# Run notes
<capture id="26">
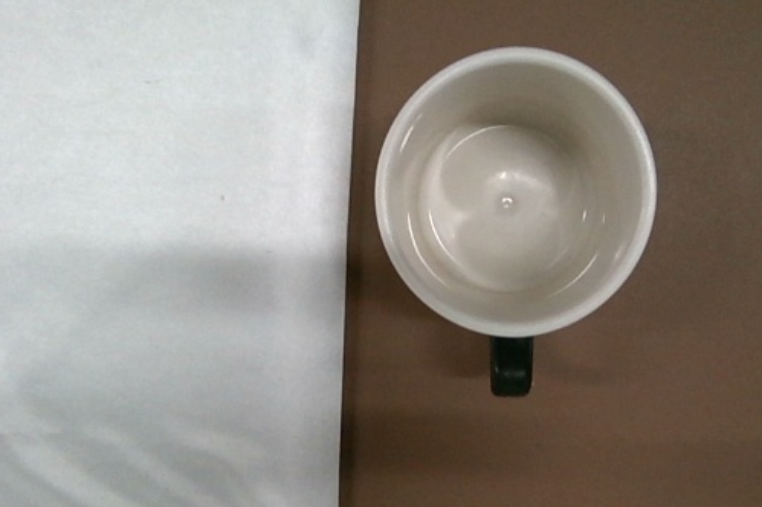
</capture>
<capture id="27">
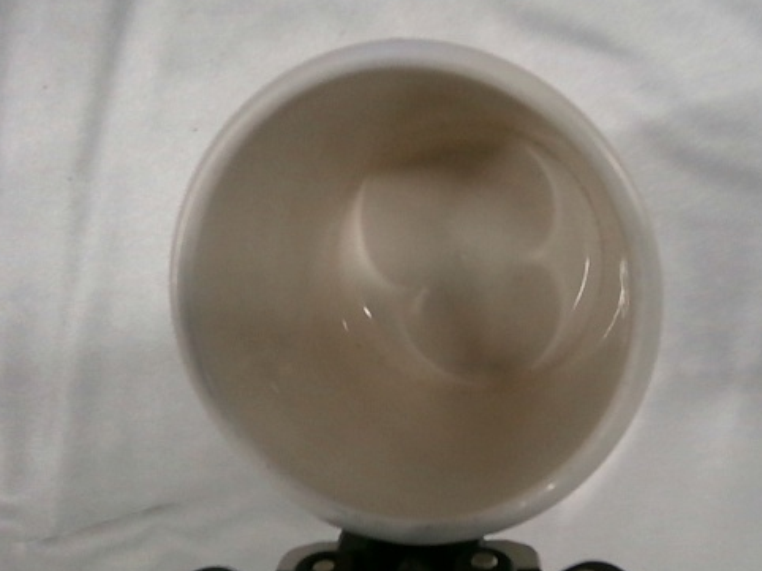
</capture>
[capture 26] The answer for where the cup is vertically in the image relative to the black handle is up.
